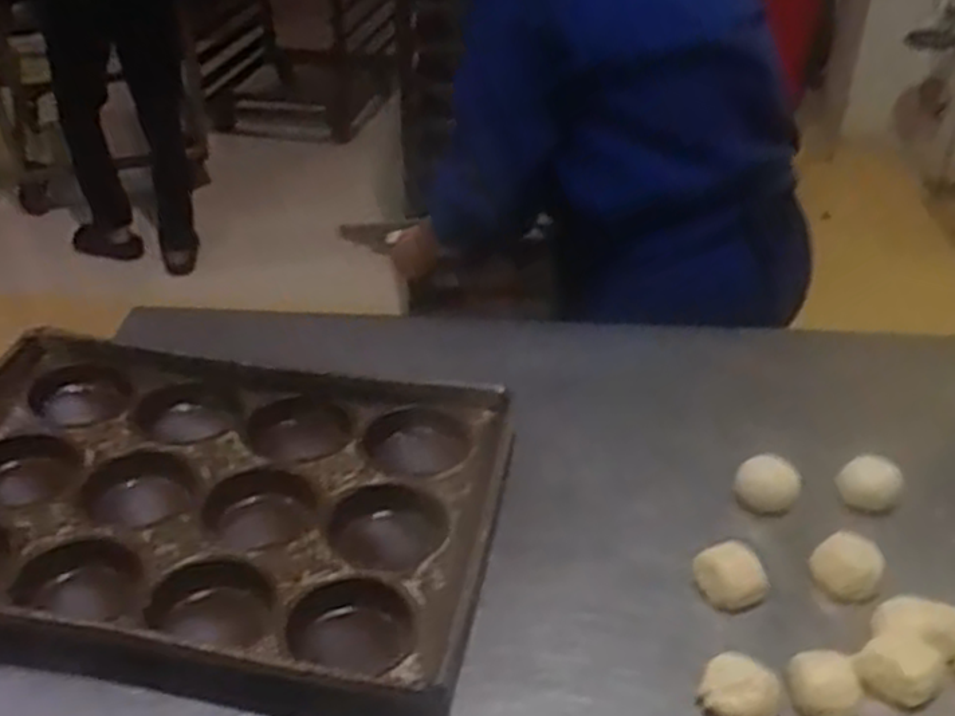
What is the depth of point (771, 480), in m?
0.884
